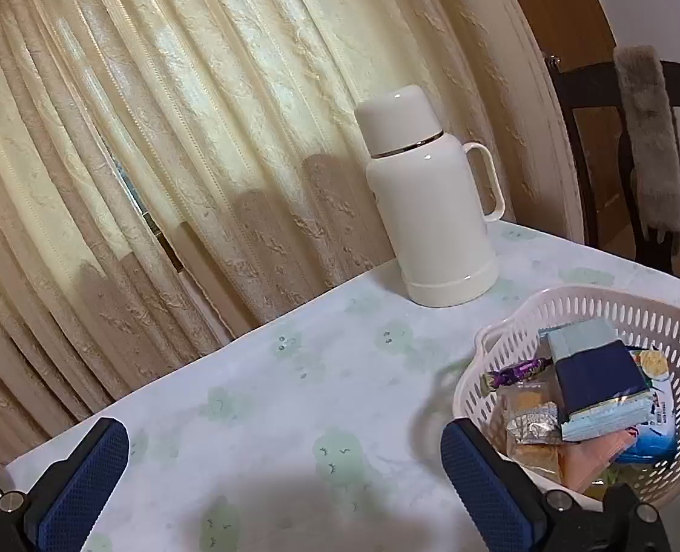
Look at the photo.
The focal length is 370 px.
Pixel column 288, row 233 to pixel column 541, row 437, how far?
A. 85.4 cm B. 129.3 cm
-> A.
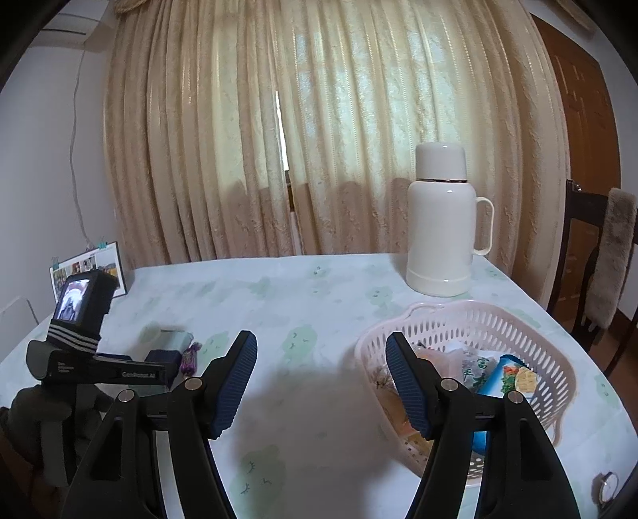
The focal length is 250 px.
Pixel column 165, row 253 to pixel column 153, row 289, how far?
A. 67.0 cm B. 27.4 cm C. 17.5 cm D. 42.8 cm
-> A.
